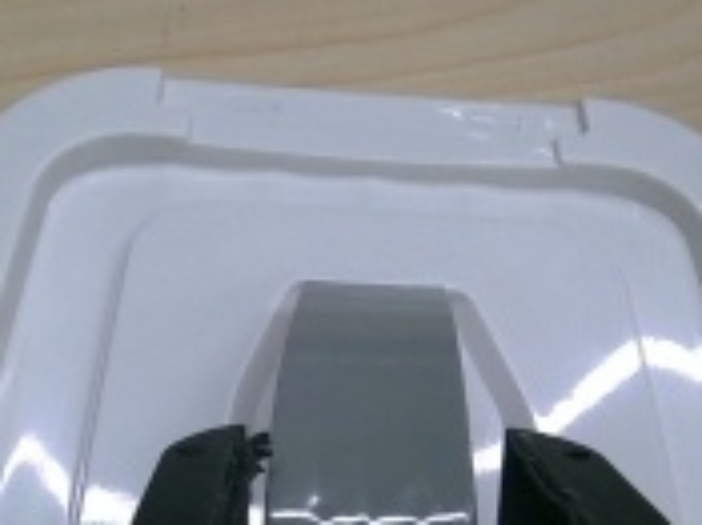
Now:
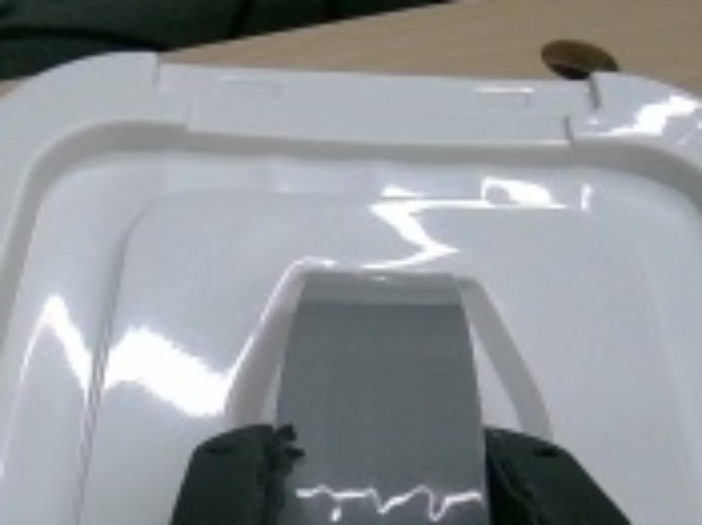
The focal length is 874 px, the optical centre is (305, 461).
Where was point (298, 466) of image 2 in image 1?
moved
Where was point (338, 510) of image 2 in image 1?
moved
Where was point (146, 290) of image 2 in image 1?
moved
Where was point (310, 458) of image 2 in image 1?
moved
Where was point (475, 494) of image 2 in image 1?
moved
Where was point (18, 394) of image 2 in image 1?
moved
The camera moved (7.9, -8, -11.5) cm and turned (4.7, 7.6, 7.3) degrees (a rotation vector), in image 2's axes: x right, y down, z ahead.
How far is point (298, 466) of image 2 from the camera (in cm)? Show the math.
Match in image 1: it moved, so can't triangulate
Estimated depth ≈ 9.8 cm
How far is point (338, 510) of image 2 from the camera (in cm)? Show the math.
Match in image 1: it moved, so can't triangulate
Estimated depth ≈ 9.5 cm
